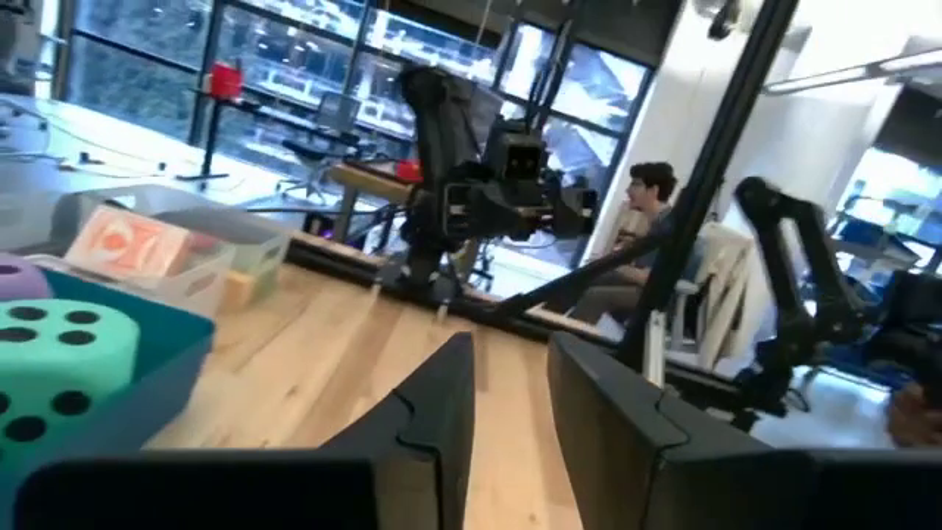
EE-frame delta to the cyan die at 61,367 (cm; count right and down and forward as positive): (-23.1, 8.0, 12.1)
